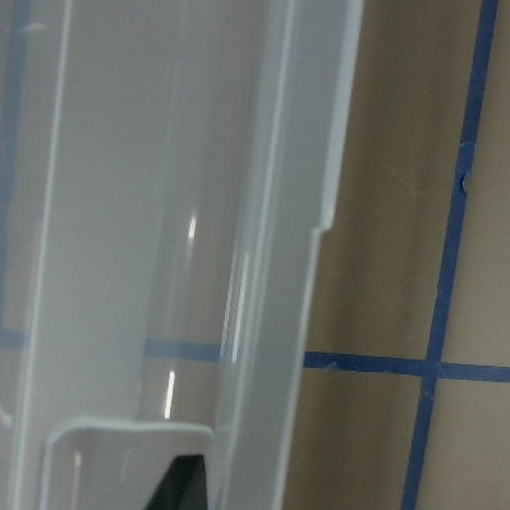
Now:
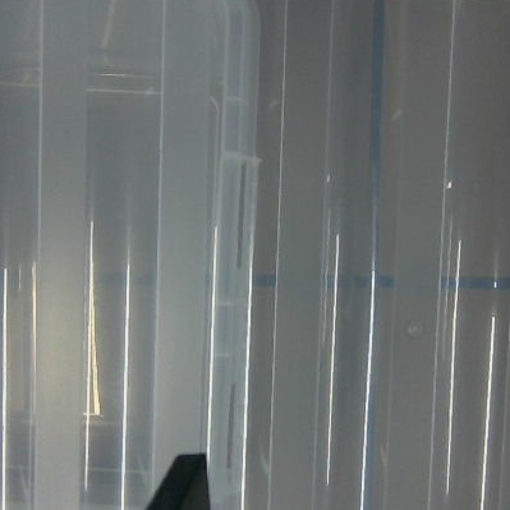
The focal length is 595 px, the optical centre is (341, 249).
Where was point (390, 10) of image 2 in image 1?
out of view
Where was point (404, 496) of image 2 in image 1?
out of view
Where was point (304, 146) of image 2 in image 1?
out of view
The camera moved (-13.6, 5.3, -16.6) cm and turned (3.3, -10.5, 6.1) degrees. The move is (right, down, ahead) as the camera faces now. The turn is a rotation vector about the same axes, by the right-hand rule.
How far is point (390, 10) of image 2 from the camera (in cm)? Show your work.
In image 1: out of view, so can't triangulate
Depth ≈ 48.2 cm
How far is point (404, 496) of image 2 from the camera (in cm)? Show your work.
In image 1: out of view, so can't triangulate
Depth ≈ 50.8 cm
